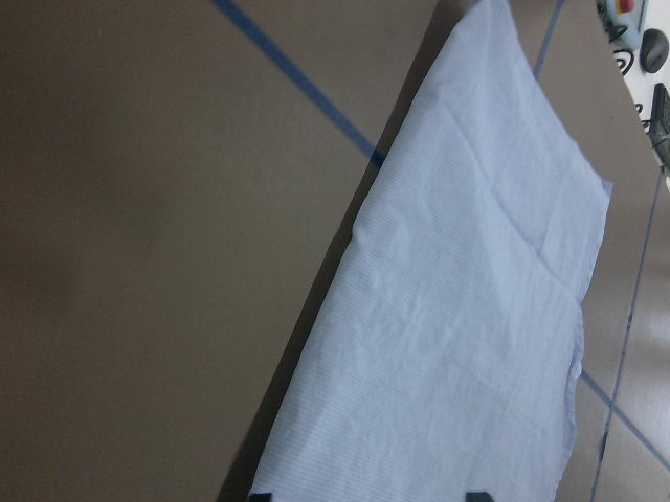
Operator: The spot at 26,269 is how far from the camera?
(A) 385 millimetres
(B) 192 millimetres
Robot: B
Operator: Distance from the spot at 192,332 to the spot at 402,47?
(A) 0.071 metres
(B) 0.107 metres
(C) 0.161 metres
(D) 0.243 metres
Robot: D
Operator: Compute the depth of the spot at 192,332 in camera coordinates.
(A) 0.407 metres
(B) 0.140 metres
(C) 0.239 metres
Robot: C
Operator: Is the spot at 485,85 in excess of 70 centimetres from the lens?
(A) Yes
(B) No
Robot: B
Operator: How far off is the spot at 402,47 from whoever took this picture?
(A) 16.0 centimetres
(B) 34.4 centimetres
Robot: B
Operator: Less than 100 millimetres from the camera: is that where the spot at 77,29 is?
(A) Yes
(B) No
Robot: B
